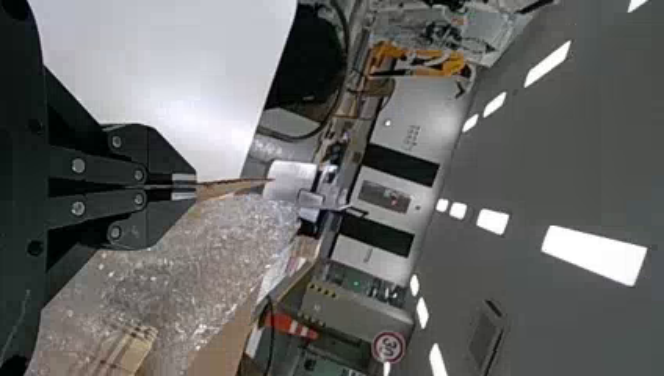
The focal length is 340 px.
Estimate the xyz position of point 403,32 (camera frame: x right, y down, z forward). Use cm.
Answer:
(96.9, -211.8, 461.6)

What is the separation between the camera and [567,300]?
8.879ft

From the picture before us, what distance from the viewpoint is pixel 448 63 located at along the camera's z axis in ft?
18.815

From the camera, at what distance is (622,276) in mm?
2201

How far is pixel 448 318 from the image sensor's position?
18.057 feet

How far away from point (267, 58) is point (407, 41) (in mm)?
4904

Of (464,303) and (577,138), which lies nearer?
(577,138)

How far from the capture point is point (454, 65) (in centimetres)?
569.4

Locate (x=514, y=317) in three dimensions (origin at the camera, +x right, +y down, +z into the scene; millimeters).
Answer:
(1871, 1344, 3458)

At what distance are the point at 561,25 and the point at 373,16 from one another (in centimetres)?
279.4

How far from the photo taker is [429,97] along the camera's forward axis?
385.49 inches

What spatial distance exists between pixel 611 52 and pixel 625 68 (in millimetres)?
417

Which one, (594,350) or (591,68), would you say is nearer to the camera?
(594,350)

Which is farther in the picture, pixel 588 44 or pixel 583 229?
pixel 588 44

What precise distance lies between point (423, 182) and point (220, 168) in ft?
32.311

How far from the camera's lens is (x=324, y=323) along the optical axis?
8003mm

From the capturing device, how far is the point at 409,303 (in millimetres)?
9255
